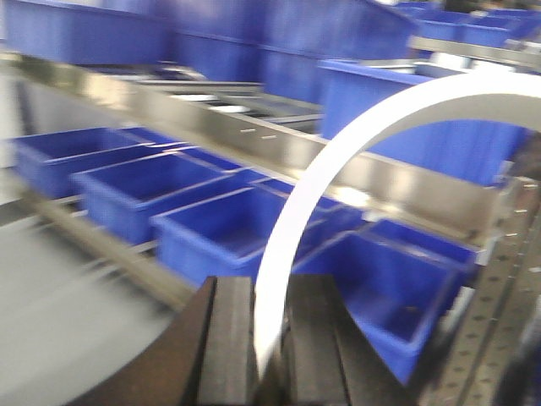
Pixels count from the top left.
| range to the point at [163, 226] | 129.7 centimetres |
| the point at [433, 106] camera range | 11.5 centimetres |
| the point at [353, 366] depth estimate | 7.5 centimetres |
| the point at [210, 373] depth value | 7.6 centimetres |
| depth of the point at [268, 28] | 128.3 centimetres |
